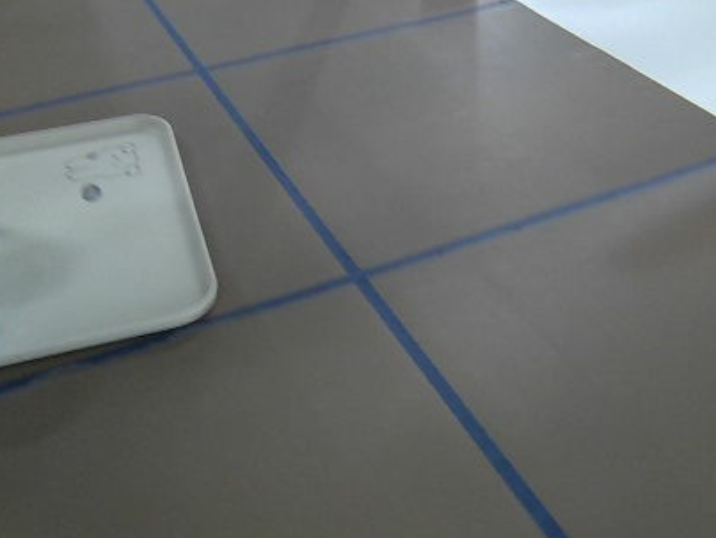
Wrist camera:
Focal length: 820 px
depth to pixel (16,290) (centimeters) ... 60.8
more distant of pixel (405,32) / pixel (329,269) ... pixel (405,32)
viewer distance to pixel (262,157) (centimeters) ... 75.0
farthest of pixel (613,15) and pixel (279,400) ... pixel (613,15)
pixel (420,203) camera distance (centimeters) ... 68.1
